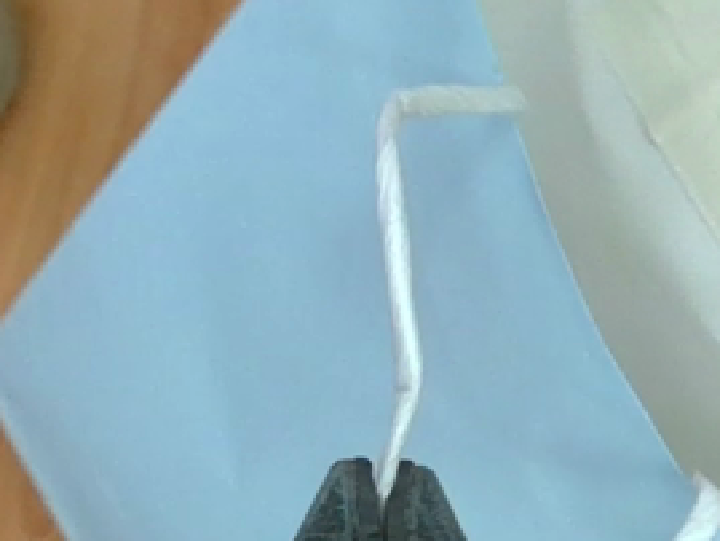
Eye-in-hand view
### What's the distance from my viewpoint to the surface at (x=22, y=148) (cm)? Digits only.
51

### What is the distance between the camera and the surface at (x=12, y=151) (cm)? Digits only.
51

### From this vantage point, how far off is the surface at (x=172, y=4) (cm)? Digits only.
51

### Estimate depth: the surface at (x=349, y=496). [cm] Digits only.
13

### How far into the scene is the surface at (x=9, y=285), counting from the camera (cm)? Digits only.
50

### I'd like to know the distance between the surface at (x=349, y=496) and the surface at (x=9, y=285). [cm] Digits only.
40

